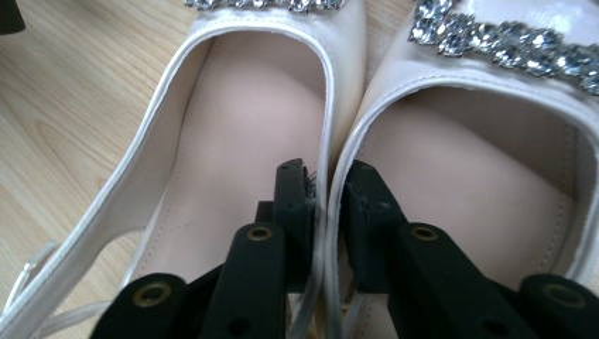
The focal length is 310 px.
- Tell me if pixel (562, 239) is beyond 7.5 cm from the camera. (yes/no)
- Yes.
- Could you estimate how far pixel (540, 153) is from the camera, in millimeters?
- Roughly 98 mm.
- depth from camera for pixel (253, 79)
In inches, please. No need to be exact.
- Roughly 5 in.
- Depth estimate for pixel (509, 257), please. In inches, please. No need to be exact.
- Roughly 4 in.
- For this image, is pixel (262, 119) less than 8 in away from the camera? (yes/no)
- Yes.
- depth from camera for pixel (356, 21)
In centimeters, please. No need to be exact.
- Roughly 10 cm.
